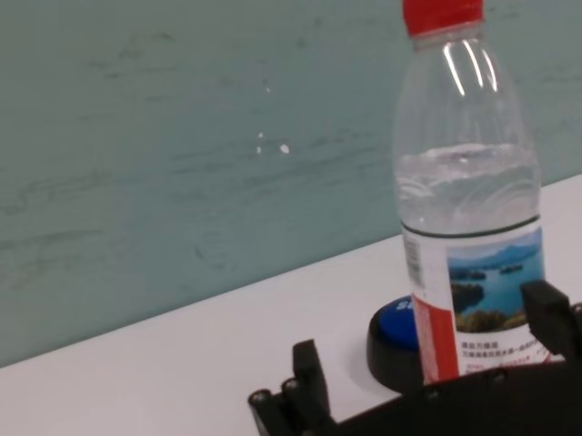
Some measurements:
**Question:** Could you estimate how far the surface at (74, 355) is from the camera?
**Answer:** The z-distance from the camera to the surface at (74, 355) is 46.6 centimetres.

**Question:** Estimate the distance between the camera and the surface at (141, 110).
**Answer:** From the lens, the surface at (141, 110) is about 46.8 centimetres away.

**Question:** distance camera the surface at (260, 125)
**Answer:** Measured from the camera, the surface at (260, 125) is 51.4 centimetres away.

**Question:** Work out how far the surface at (155, 171) is from the camera's viewpoint.
**Answer:** The z-distance from the camera to the surface at (155, 171) is 48.5 centimetres.

**Question:** Could you estimate how far the surface at (185, 371) is from the camera?
**Answer:** From the viewpoint of this photo, the surface at (185, 371) is 40.9 centimetres away.

**Question:** What is the depth value of the surface at (38, 278)?
**Answer:** The surface at (38, 278) appears at a camera distance of 46.7 centimetres.

